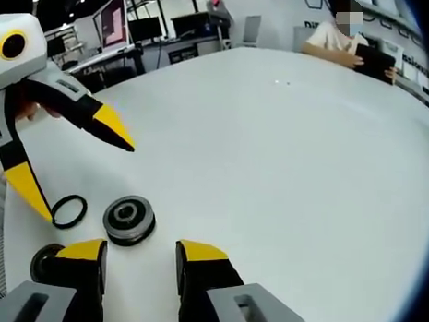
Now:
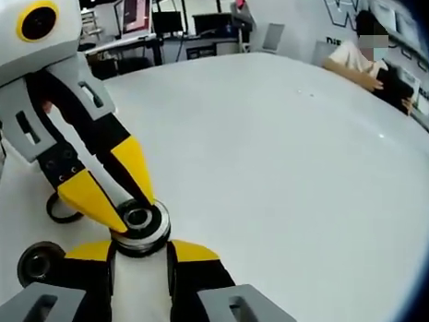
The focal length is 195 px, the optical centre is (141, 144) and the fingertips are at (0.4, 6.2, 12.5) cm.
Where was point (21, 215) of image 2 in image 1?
[29, 226]
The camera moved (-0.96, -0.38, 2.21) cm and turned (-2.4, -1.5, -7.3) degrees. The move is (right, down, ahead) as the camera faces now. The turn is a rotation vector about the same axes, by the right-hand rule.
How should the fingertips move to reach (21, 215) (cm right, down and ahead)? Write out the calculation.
Match in image 1: (29, 226)
Lens distortion: too large to triangulate
Estimated depth ≈ 15.8 cm
Right of the camera ≈ -11.9 cm
Down from the camera ≈ 7.1 cm
Offset = (right, down, depth) - fingertips = (-11.9, 7.1, 15.8) - (0.4, 6.2, 12.5) = (-12.3, 0.9, 3.3) cm
If I closed now, would that point be between the fingertips? no
